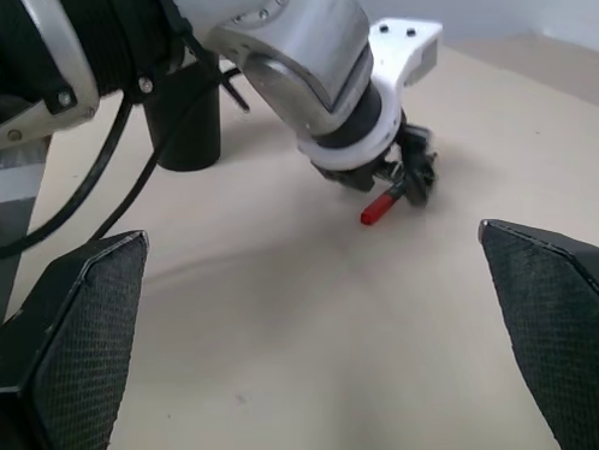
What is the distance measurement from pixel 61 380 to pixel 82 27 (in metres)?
0.151

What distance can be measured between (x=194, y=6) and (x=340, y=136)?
4.51 inches

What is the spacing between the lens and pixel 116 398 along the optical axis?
0.253 feet

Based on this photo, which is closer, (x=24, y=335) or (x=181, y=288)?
(x=24, y=335)

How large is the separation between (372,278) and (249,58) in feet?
0.463

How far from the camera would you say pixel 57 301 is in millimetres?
64

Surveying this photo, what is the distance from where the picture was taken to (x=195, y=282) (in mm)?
275

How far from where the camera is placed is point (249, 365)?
227 mm

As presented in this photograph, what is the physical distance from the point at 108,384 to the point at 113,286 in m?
0.016

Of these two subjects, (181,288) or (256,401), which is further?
(181,288)

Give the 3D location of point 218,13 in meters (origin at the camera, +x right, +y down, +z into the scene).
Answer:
(-0.033, -0.087, 0.191)

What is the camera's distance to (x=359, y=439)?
196 millimetres

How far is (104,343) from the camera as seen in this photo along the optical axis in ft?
0.241

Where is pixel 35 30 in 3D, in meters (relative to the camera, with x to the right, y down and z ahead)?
(-0.093, -0.069, 0.159)

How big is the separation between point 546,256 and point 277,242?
0.763ft

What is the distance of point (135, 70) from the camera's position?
0.188 m

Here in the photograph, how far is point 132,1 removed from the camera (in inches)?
6.89

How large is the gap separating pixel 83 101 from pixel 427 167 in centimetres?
23.0

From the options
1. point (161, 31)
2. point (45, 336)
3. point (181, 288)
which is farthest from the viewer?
point (181, 288)

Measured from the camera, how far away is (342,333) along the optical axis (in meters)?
0.244

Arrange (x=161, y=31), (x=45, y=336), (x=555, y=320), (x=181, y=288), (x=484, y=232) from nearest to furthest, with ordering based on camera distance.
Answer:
(x=45, y=336) → (x=555, y=320) → (x=484, y=232) → (x=161, y=31) → (x=181, y=288)

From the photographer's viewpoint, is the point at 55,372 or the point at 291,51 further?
the point at 291,51

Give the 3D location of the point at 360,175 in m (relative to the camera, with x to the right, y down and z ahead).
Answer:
(0.039, -0.032, 0.308)
